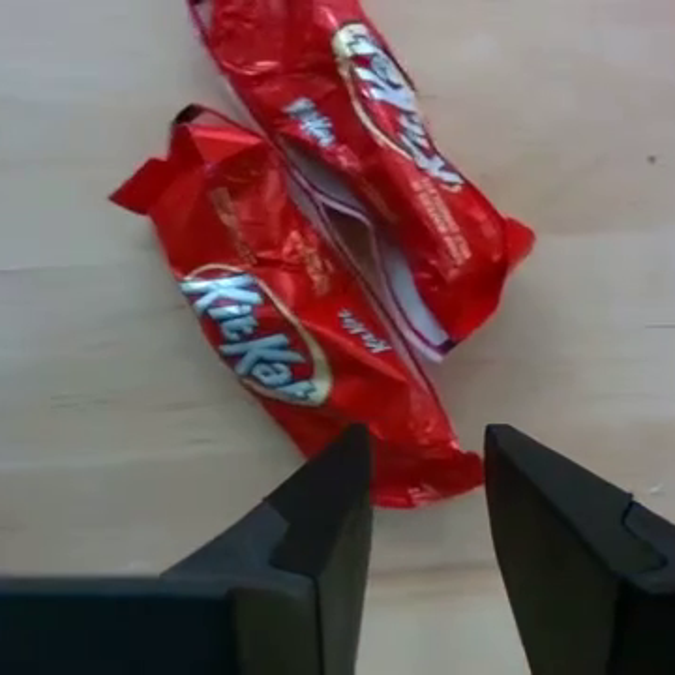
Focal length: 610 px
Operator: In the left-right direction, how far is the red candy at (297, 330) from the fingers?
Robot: Looks like 2.5 cm left.
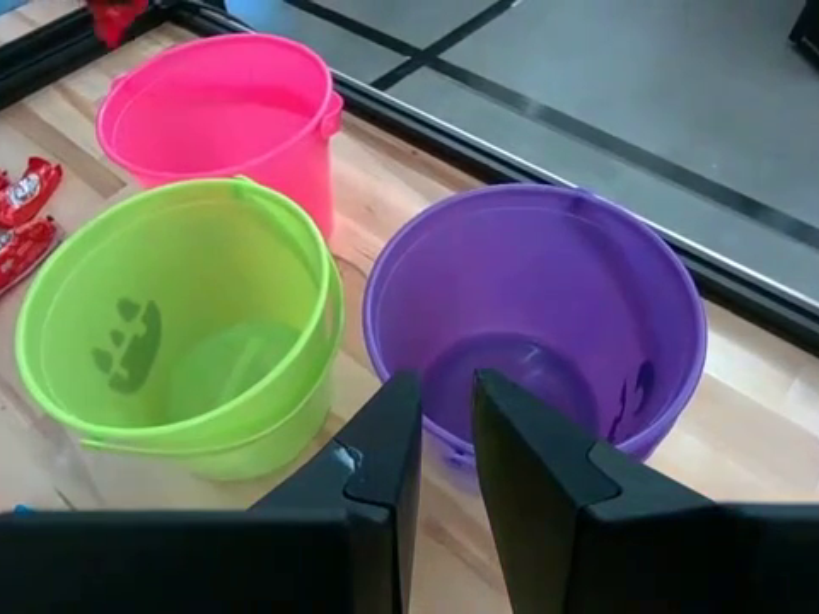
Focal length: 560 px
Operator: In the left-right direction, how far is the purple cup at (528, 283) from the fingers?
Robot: Looks like 6.2 cm right.
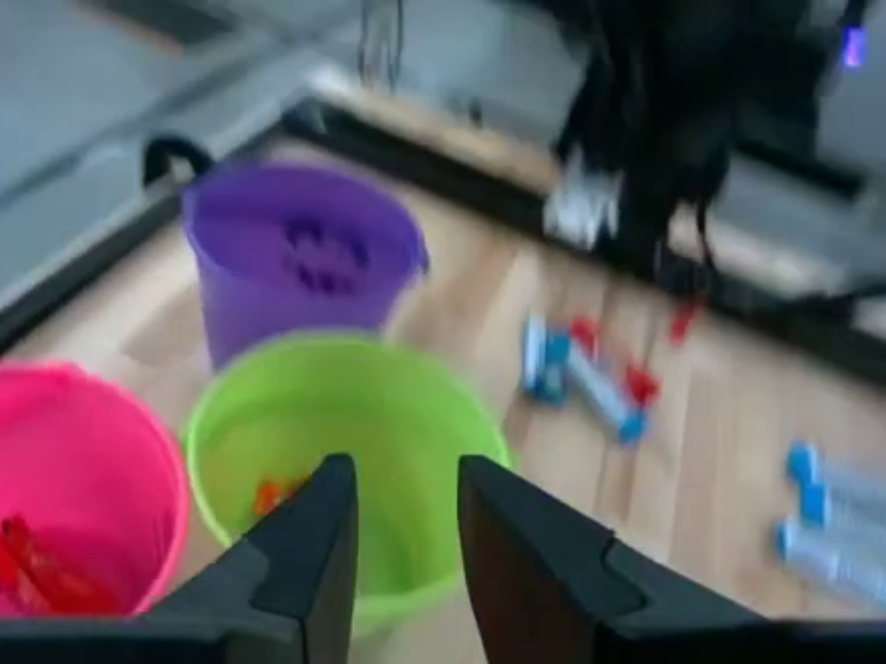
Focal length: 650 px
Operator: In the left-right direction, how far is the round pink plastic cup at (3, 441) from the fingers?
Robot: Looks like 17.5 cm left.
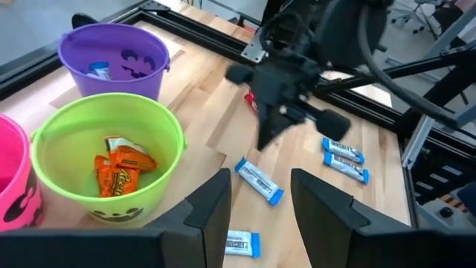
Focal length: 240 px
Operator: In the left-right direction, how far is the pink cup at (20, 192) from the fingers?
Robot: Looks like 21.8 cm left.
